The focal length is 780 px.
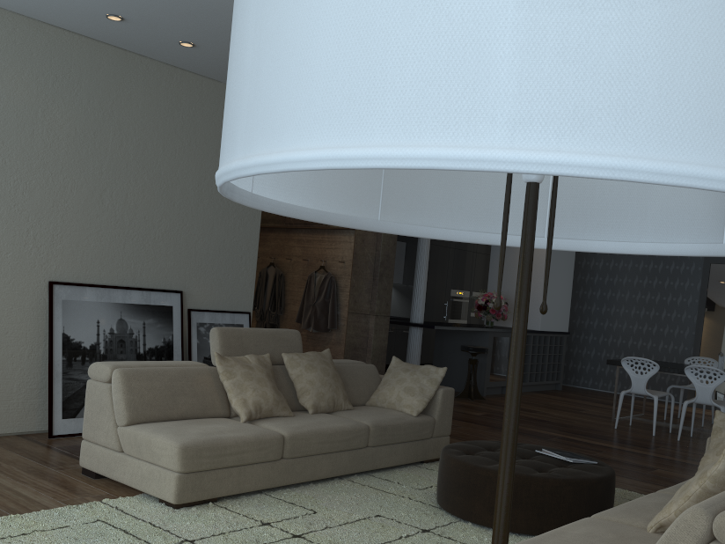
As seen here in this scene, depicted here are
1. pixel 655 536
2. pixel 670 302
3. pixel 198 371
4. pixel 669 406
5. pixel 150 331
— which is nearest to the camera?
pixel 655 536

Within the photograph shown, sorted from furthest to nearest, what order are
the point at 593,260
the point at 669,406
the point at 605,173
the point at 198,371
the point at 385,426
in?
the point at 593,260
the point at 669,406
the point at 385,426
the point at 198,371
the point at 605,173

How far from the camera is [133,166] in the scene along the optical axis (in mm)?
6349

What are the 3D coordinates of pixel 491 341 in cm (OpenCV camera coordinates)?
(177, 95, 1067)

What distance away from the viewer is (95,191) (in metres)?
6.11

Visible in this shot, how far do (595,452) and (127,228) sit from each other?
4.56 meters

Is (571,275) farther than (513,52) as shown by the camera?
Yes

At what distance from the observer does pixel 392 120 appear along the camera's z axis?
0.58 m

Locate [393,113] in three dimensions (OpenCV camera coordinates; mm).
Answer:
(23, -117, 579)

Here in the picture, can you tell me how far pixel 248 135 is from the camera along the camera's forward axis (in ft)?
2.29

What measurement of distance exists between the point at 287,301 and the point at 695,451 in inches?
196

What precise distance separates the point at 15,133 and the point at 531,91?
5.77 meters

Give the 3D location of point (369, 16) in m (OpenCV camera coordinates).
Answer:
(0.01, -0.19, 0.60)

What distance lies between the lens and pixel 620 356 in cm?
1262

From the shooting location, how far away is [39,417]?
585cm

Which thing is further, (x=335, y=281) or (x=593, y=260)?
(x=593, y=260)

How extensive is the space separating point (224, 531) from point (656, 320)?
32.8 feet

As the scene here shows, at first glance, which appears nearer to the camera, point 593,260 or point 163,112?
point 163,112

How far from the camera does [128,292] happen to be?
634cm

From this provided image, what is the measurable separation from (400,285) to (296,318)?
4.18m

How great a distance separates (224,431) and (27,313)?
2.15 metres

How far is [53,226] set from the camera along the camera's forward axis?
231 inches

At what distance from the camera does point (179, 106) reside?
6.64 metres
